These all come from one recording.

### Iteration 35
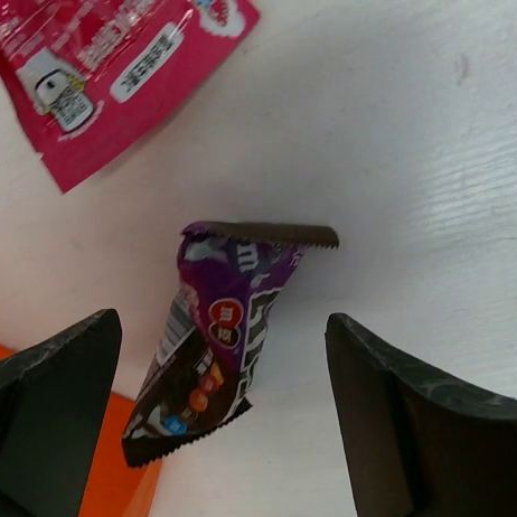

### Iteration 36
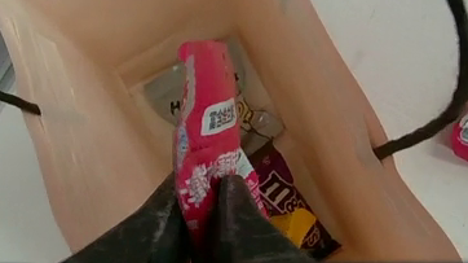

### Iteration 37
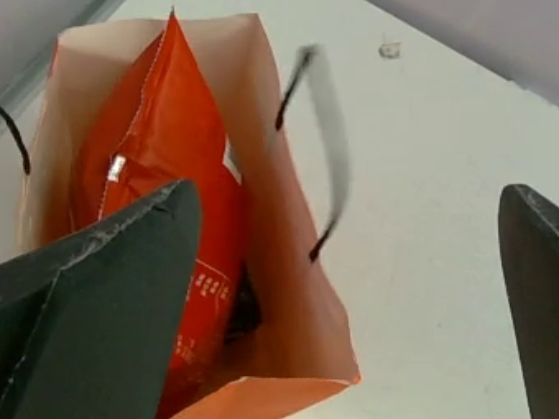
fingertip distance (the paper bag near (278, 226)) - 0.24 metres
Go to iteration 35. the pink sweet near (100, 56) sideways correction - left: 0.04 metres
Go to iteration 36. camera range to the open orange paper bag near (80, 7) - 0.26 metres
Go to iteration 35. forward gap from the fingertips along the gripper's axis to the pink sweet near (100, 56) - 0.07 metres
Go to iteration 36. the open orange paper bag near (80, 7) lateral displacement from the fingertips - left: 0.07 metres
